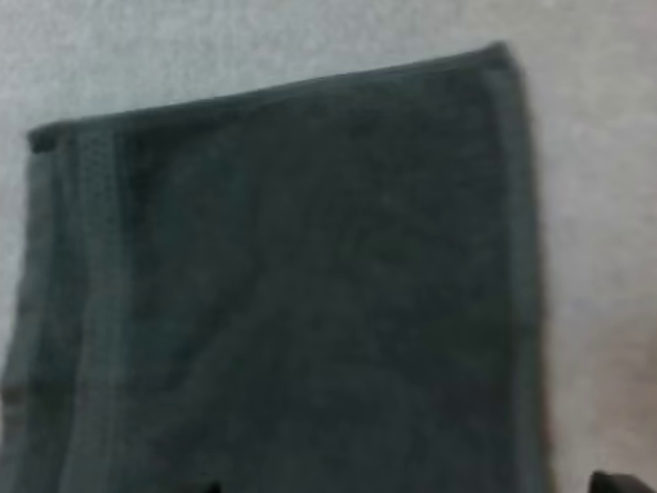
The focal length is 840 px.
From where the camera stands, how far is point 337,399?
0.40m

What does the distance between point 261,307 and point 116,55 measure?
6.87 inches

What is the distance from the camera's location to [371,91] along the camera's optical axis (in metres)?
0.43

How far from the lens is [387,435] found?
390 mm

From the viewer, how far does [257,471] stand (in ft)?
1.33

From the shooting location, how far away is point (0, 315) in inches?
18.69

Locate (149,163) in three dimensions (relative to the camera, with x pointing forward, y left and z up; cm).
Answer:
(46.5, 9.7, 4.5)

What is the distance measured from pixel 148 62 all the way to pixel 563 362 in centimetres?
27.9

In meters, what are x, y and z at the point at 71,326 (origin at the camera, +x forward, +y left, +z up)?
(0.458, 0.138, -0.043)

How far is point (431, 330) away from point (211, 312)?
0.12 meters

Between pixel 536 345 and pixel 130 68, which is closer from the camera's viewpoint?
pixel 536 345

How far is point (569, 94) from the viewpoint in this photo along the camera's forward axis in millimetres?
399

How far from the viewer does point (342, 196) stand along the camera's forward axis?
42.5 cm

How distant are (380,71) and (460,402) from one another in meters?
0.17

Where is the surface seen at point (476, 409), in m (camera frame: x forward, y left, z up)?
(0.379, -0.068, -0.074)

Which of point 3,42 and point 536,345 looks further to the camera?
point 3,42

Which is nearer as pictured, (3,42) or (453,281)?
(453,281)

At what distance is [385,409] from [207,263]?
4.83 inches

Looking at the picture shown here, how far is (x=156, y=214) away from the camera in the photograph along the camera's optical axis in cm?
45.6

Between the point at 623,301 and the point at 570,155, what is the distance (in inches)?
2.86

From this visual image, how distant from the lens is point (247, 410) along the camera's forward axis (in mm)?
415
